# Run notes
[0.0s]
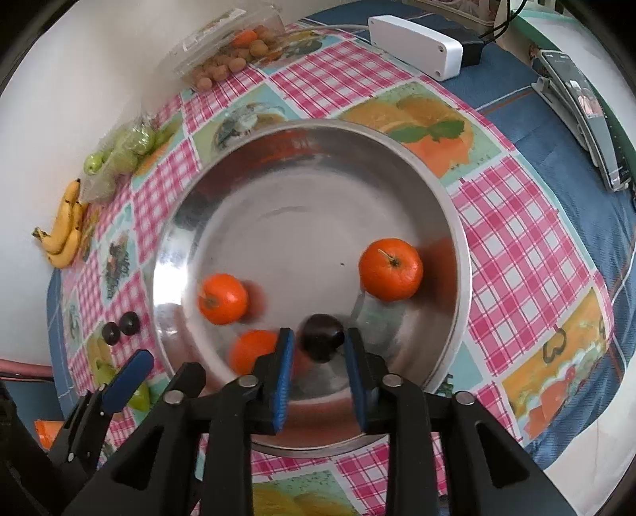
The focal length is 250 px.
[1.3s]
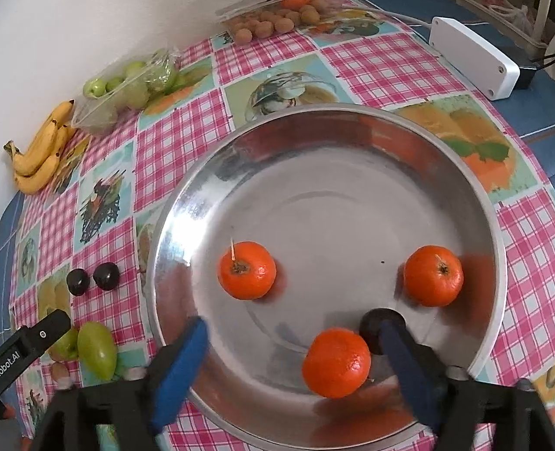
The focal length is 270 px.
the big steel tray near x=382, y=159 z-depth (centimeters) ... 18.1
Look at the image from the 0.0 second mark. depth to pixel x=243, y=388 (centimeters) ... 7.2
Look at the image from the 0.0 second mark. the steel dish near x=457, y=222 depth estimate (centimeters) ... 11.3
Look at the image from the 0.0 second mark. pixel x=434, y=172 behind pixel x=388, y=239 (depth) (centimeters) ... 2.1
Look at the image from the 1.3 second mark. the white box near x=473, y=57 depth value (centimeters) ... 17.5
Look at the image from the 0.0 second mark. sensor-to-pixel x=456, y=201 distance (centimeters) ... 14.5
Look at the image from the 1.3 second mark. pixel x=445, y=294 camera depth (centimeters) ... 12.0
